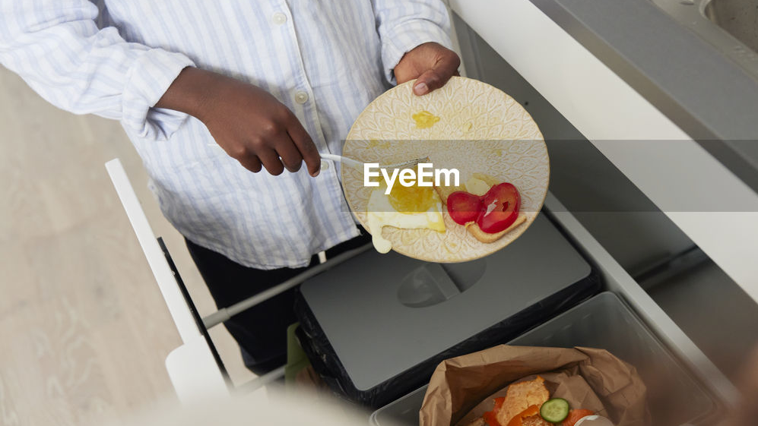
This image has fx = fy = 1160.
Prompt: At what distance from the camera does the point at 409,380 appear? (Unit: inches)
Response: The depth is 49.1 in.

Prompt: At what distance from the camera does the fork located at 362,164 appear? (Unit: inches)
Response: The depth is 51.5 in.

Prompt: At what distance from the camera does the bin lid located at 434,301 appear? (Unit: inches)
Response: The depth is 53.0 in.

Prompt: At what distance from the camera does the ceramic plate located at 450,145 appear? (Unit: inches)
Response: The depth is 53.3 in.

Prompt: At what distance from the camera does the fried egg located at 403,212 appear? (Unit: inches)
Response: The depth is 49.9 in.

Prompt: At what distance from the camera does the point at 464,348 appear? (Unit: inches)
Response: The depth is 49.6 in.

